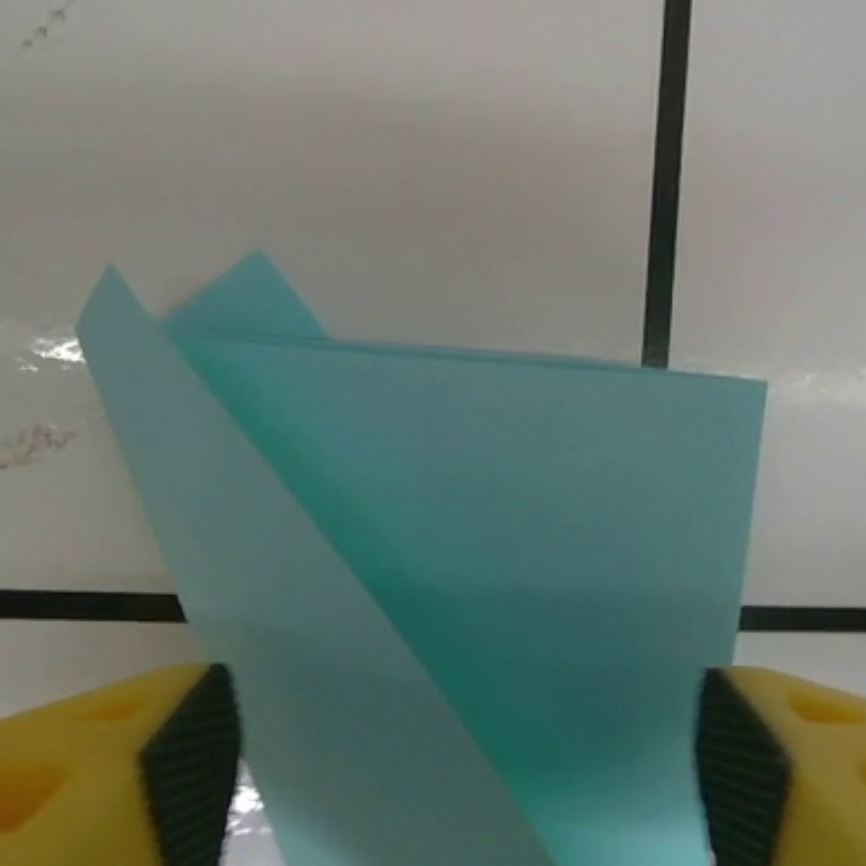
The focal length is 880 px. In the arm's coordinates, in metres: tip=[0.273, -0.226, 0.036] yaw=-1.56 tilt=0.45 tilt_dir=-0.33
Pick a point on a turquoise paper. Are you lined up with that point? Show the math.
Turquoise paper: pixel (461, 564)
Spot straight below the gripper: (434, 628)
Error right in the picture ≈ 0.004 m
Error up in the picture ≈ 0.009 m
Picture right, in the arm's axes = (cos(yaw), sin(yaw)) = (cos(-1.56), sin(-1.56)) = (0.011, -1.000)
Picture up, in the arm's axes = (-sin(yaw), cos(yaw)) = (1.000, 0.011)
Move = error right × picture right + error up × picture up = 0.004 × (0.011, -1.000) + 0.009 × (1.000, 0.011) = (0.009, -0.004) m
Target = tip + move = (0.273, -0.226) + (0.009, -0.004) = (0.282, -0.230) m
Length of the move = √(0.009² + (-0.004)²) = 0.010 m
Lined up (within 0.02 m)? 0.010 < 0.02, so yes
